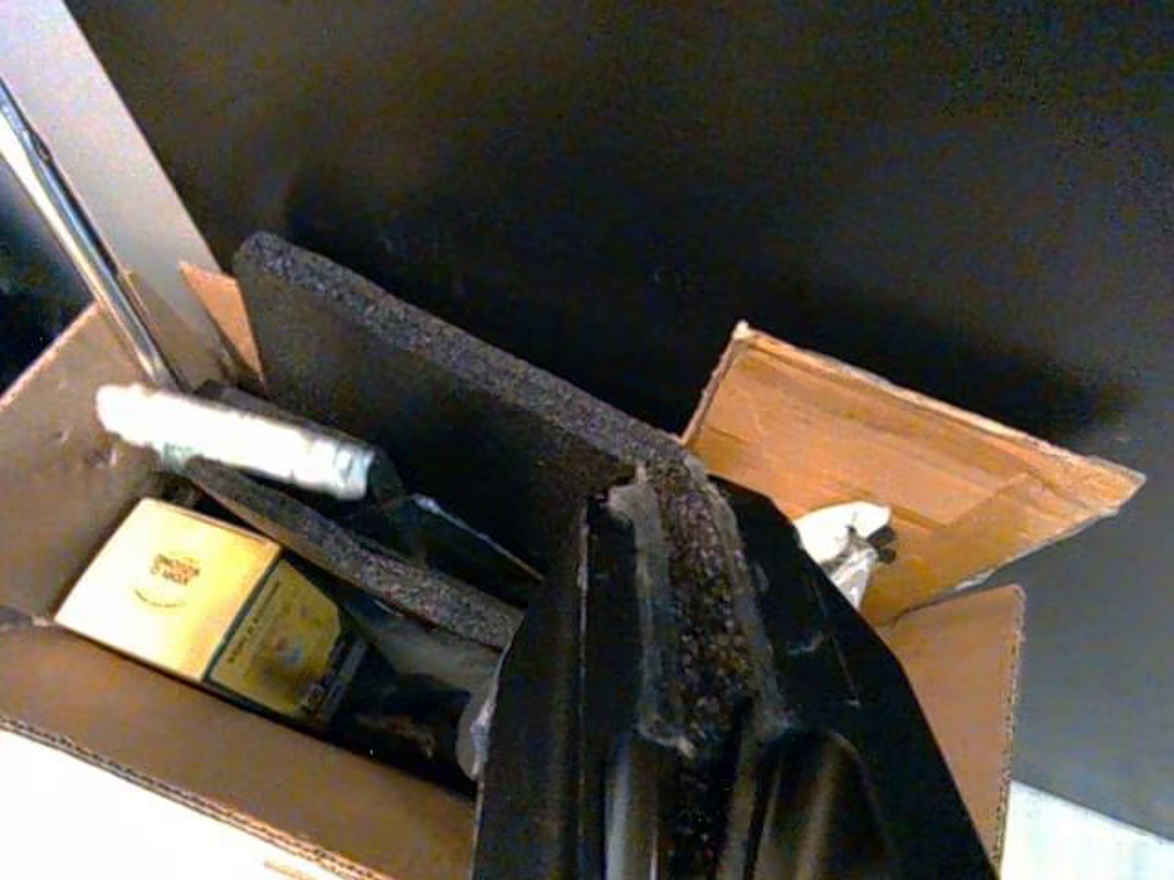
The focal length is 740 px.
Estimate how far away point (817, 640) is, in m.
0.068
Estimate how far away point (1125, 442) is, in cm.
26.4
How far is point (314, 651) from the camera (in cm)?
44.1
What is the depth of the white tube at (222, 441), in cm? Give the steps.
Actual size ≈ 14.7 cm
Opposite edges: (95, 412), (367, 475)
Size in the image = √((367 - 95)² + (475 - 412)²) = 279 px
Distance = focal length × actual size / size in the image = 740 × 14.7 / 279 = 39.0 cm
